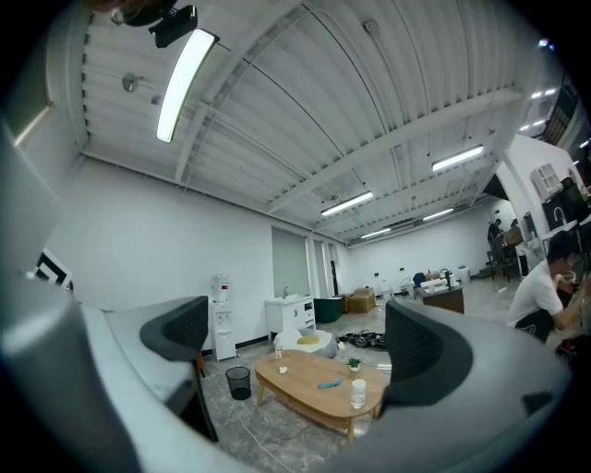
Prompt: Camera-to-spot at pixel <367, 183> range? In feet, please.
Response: Approximately 8.4 feet.

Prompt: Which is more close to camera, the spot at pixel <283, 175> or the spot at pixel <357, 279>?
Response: That would be the spot at pixel <283, 175>.

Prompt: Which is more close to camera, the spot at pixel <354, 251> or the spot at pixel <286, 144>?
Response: It's the spot at pixel <286, 144>.

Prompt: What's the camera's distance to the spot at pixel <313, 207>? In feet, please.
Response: Around 11.1 feet.

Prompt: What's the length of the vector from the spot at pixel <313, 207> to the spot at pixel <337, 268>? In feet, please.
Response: Somewhere around 9.8 feet.

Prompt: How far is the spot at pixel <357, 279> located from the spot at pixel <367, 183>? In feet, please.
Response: Estimated: 14.5 feet.

